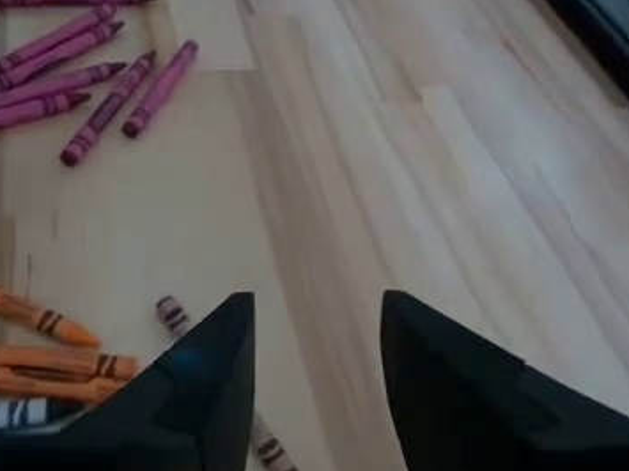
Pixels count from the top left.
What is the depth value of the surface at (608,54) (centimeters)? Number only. 41.4
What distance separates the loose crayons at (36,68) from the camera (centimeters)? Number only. 27.9
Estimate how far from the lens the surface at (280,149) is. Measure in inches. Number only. 11.6
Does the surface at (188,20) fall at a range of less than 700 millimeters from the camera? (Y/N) Y
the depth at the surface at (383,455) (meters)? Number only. 0.217
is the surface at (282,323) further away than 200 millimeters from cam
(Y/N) Y
